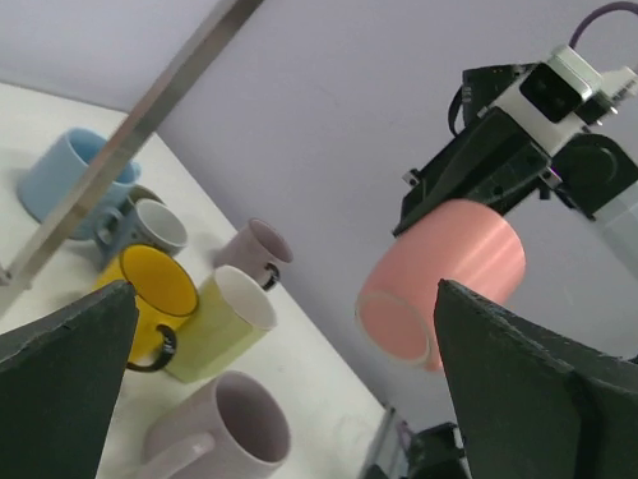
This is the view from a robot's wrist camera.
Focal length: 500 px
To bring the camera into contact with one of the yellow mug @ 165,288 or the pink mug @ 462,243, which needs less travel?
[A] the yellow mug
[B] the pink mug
[B] the pink mug
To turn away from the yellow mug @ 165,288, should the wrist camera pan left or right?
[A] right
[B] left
[A] right
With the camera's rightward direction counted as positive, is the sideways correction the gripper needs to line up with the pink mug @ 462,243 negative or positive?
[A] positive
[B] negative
[A] positive
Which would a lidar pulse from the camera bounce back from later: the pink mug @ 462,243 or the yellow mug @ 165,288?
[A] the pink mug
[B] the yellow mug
[B] the yellow mug
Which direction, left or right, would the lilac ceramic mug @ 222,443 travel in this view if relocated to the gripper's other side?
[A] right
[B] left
[A] right
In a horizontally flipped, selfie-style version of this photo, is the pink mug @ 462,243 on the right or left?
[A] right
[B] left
[B] left
